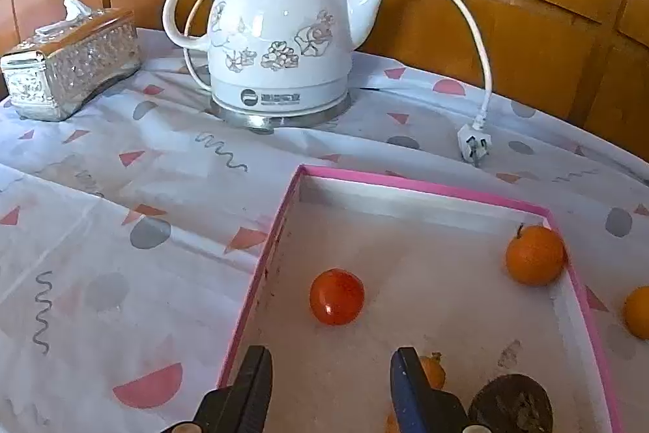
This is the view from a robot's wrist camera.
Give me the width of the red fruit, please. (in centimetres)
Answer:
2.8
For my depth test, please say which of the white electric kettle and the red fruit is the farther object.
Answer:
white electric kettle
